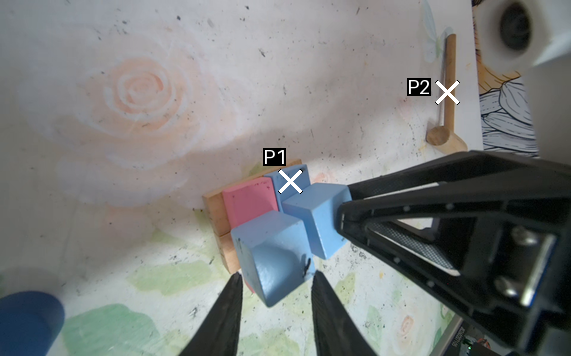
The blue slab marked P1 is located 5.9 cm from the end effector's fingertips.
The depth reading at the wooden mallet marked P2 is 30.5 cm.
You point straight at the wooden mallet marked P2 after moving 26.1 cm right and 5.1 cm up.
